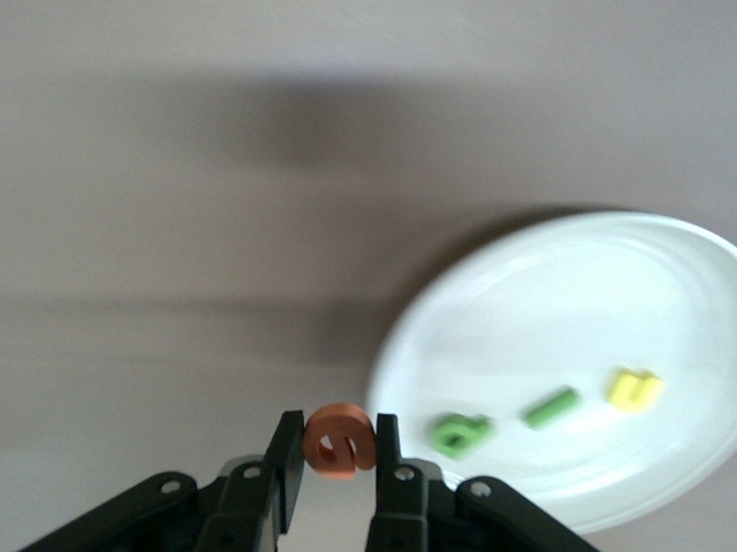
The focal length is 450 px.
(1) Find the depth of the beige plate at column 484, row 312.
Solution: around 219 mm
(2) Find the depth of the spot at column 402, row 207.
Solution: around 200 mm
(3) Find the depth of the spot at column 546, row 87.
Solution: around 181 mm
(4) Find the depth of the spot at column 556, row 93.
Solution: around 183 mm
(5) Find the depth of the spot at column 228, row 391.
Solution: around 240 mm
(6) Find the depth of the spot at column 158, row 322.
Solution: around 221 mm
